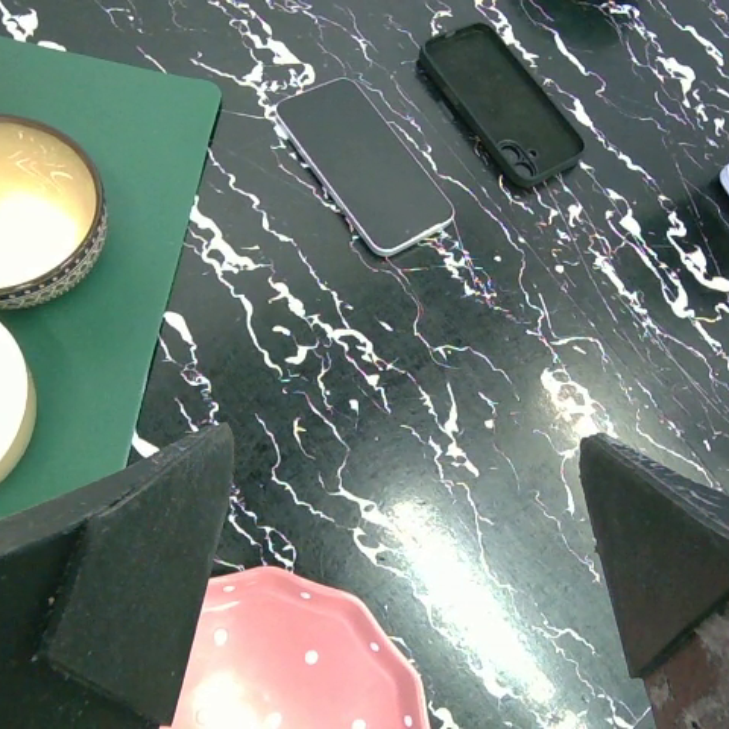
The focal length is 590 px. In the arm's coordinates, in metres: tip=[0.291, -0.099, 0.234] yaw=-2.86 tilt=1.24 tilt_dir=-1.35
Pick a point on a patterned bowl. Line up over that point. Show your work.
Patterned bowl: pixel (17, 213)
Going straight down, the gripper lands at: (341, 533)
Gap right in the image: about -0.206 m
Gap up in the image: about 0.174 m
Image right, in the arm's axes = (cos(yaw), sin(yaw)) = (cos(-2.86), sin(-2.86)) = (-0.961, -0.278)
Image up, in the arm's axes = (-sin(yaw), cos(yaw)) = (0.278, -0.961)
Move = gap right * image right + gap up * image up = -0.206 * (-0.961, -0.278) + 0.174 * (0.278, -0.961) = (0.246, -0.110) m
Target = tip + move = (0.291, -0.099) + (0.246, -0.110) = (0.537, -0.209) m
Distance to move = sqrt(0.246^2 + (-0.110)^2) = 0.269 m
Lined up already (within 0.02 m)? 0.269 >= 0.02, so no
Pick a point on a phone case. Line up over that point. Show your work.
Phone case: pixel (491, 90)
Going straight down, the gripper lands at: (341, 533)
Gap right in the image: about 0.100 m
Gap up in the image: about 0.354 m
Image right, in the arm's axes = (cos(yaw), sin(yaw)) = (cos(-2.86), sin(-2.86)) = (-0.961, -0.278)
Image up, in the arm's axes = (-sin(yaw), cos(yaw)) = (0.278, -0.961)
Move = gap right * image right + gap up * image up = 0.100 * (-0.961, -0.278) + 0.354 * (0.278, -0.961) = (0.002, -0.368) m
Target = tip + move = (0.291, -0.099) + (0.002, -0.368) = (0.293, -0.467) m
Distance to move = sqrt(0.002^2 + (-0.368)^2) = 0.368 m
Lined up already (within 0.02 m)? 0.368 >= 0.02, so no
